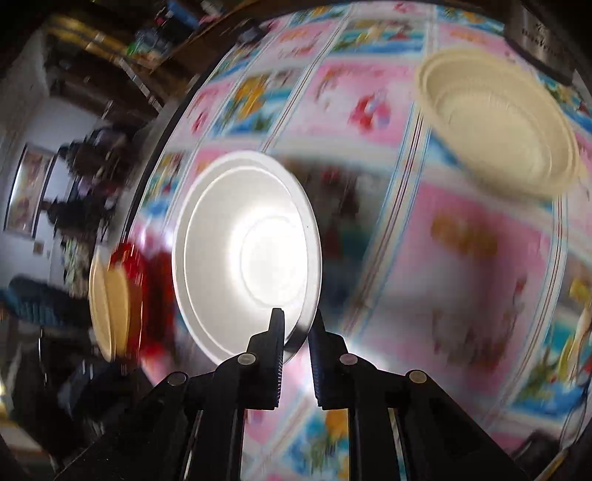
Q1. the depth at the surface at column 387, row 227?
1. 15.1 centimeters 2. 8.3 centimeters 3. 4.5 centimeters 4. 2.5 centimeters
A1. 1

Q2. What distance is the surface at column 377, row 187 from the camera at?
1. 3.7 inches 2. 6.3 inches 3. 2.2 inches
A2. 2

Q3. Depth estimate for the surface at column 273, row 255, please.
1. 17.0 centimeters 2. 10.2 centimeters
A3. 1

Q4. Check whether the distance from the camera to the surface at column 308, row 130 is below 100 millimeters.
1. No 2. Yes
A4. 1

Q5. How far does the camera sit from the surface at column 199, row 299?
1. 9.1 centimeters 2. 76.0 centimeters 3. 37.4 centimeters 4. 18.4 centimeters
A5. 4

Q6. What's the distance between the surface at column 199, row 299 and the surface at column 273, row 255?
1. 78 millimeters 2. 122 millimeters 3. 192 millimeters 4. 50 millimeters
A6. 1

